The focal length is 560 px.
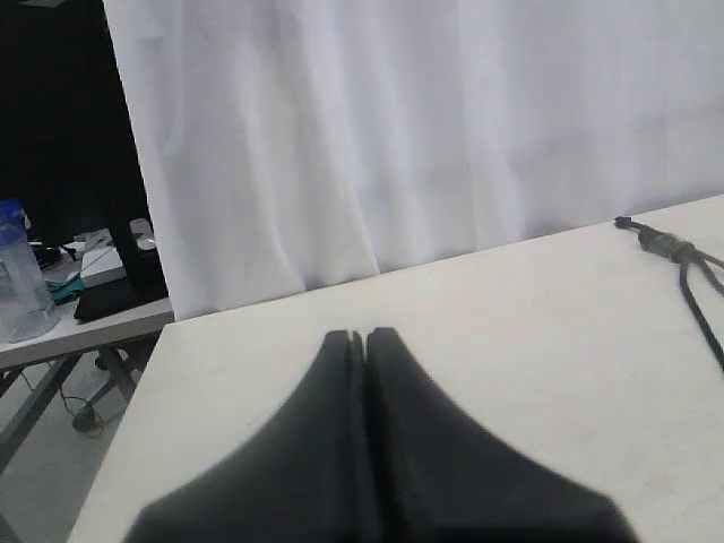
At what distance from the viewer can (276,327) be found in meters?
0.647

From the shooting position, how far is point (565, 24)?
2.086 ft

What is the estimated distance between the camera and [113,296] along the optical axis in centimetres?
82.5

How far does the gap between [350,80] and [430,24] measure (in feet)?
0.352

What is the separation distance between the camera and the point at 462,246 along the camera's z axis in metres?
0.721

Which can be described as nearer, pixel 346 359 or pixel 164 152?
pixel 346 359

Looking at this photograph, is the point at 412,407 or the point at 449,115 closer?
the point at 412,407

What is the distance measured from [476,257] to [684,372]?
0.303 meters

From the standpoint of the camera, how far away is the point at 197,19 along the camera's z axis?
1.949 ft

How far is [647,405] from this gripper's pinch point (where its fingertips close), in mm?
369

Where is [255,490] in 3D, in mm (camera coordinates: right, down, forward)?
(-11, 26, 60)

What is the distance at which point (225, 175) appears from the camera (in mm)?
649

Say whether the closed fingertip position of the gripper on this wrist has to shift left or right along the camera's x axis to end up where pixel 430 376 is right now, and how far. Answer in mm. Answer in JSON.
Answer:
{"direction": "right", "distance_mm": 61}

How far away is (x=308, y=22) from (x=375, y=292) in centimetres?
31.4

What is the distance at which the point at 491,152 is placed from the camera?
67.7 cm

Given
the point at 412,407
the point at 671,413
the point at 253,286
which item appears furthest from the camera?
the point at 253,286

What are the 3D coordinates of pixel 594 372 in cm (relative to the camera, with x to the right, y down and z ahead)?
(19.1, 10.3, 45.7)

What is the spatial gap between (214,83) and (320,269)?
255mm

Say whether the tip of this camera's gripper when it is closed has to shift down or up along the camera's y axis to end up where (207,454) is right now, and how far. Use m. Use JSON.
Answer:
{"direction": "down", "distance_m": 0.141}

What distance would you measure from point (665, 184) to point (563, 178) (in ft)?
0.444

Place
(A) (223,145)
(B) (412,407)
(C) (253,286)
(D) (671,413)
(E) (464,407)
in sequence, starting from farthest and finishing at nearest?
(C) (253,286) → (A) (223,145) → (E) (464,407) → (D) (671,413) → (B) (412,407)

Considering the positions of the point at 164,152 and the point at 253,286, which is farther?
the point at 253,286

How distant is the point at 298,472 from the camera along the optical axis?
6.5 centimetres

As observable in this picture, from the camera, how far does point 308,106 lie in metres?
0.623

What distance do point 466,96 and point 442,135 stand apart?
5.1cm

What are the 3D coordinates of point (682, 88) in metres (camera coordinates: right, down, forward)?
(0.386, -0.189, 0.674)

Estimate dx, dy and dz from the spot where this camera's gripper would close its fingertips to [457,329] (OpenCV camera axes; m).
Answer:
(0.097, 0.052, 0.442)
